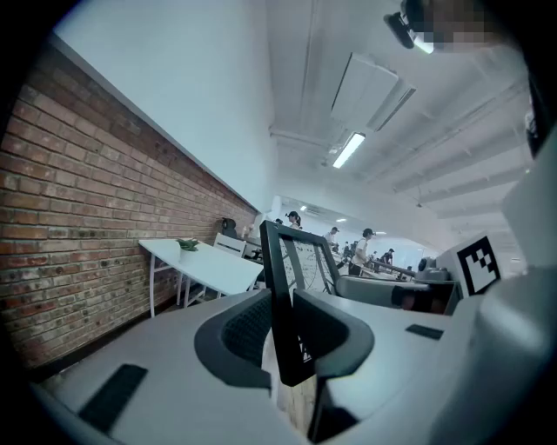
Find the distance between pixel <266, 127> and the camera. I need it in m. I'd say 1.948 m.
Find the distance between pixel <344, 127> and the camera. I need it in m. I'd say 1.592 m.
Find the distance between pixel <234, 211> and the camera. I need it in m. I'd say 2.198 m.
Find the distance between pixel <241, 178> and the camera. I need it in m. I'd say 1.762 m.
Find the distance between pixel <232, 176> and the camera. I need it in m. I'd say 1.497 m.
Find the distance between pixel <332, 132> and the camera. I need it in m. I'd say 2.156 m.
